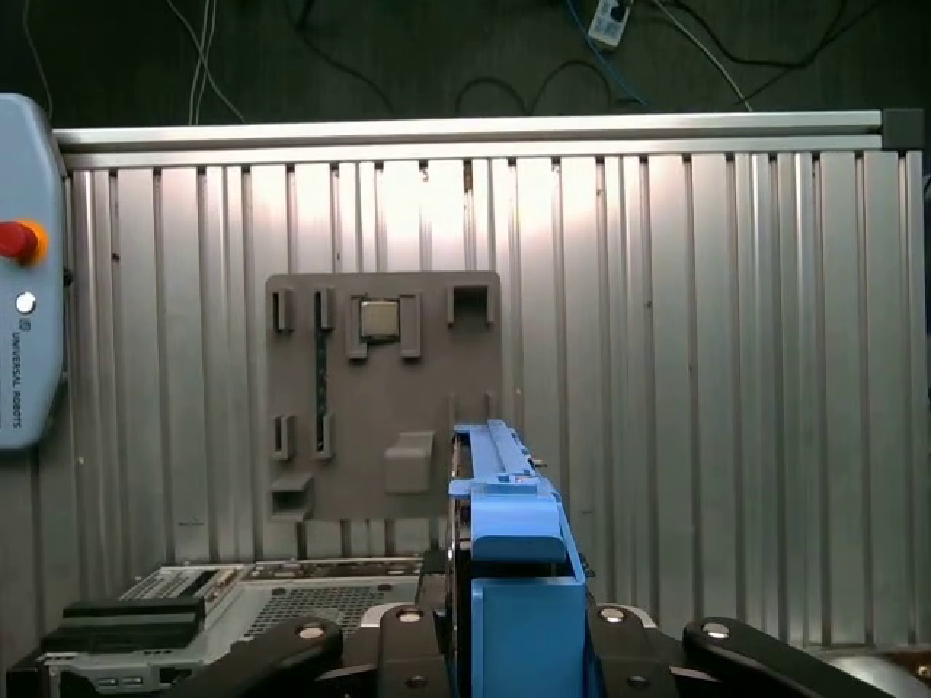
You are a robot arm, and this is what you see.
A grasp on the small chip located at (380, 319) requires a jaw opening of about 3 cm.
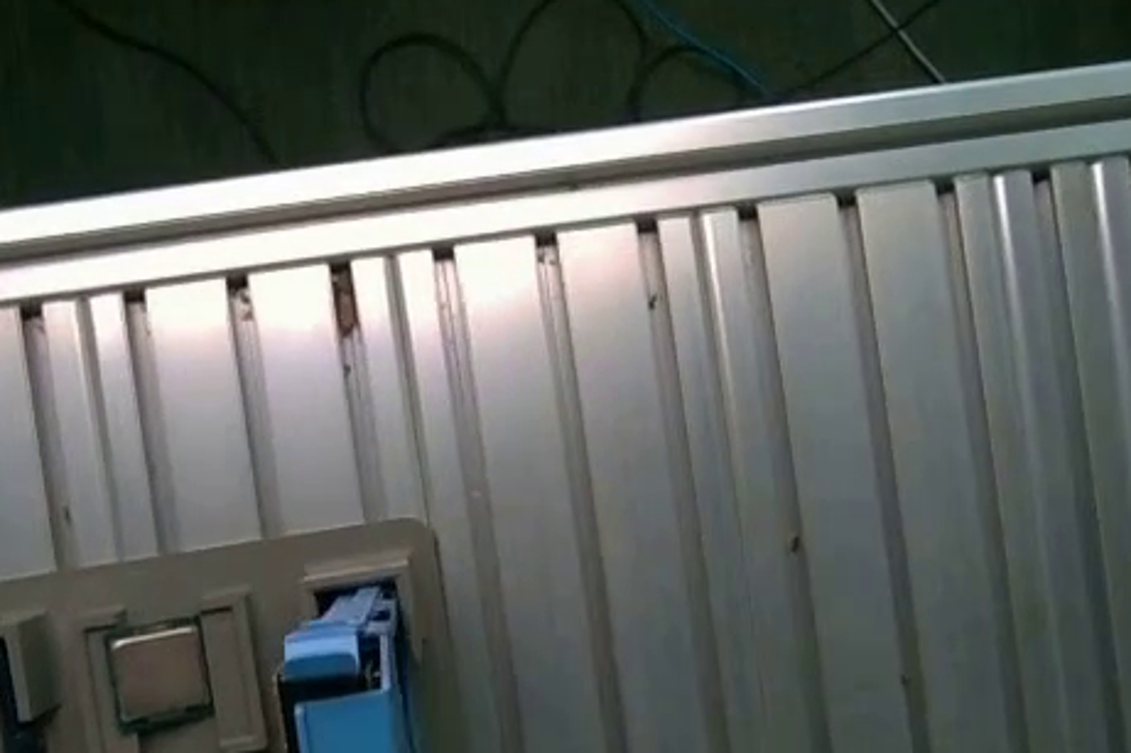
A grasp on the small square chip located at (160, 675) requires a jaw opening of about 3 cm.
